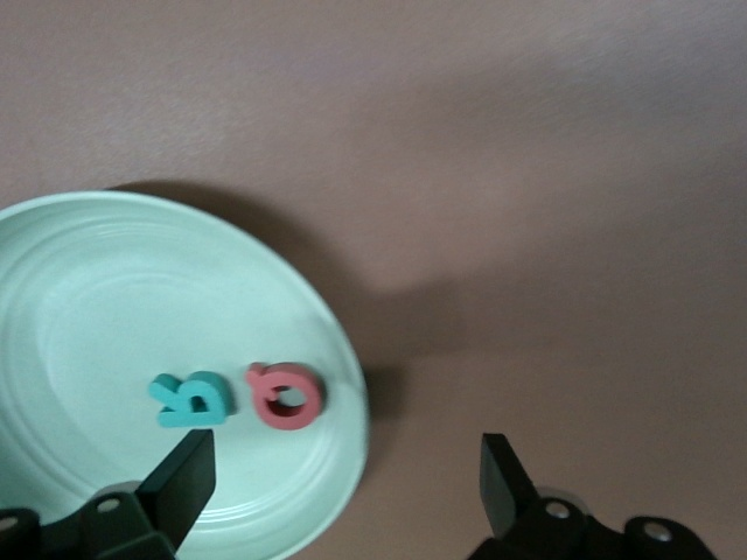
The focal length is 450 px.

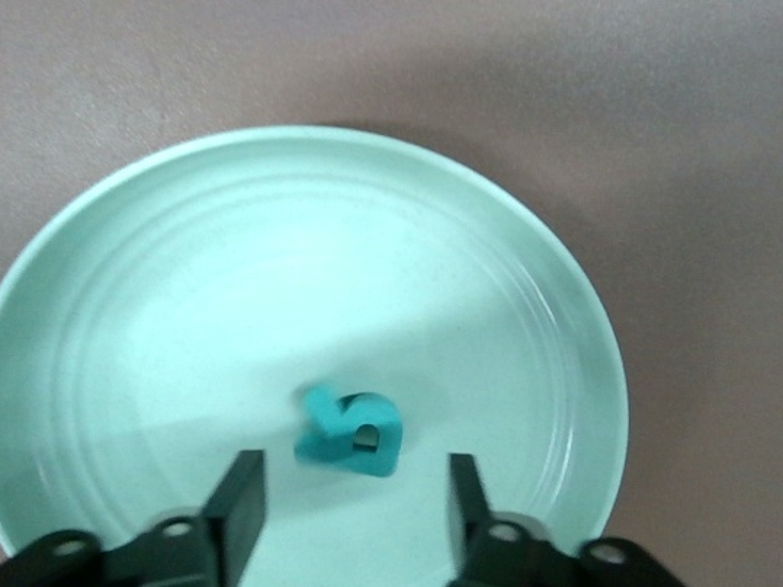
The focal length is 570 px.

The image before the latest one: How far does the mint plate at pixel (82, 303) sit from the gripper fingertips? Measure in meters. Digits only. 0.143
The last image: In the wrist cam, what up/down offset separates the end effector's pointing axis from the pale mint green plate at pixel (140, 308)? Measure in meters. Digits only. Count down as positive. -0.053
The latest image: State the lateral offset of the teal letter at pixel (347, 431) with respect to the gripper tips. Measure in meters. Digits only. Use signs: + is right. -0.004
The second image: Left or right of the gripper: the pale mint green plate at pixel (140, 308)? left
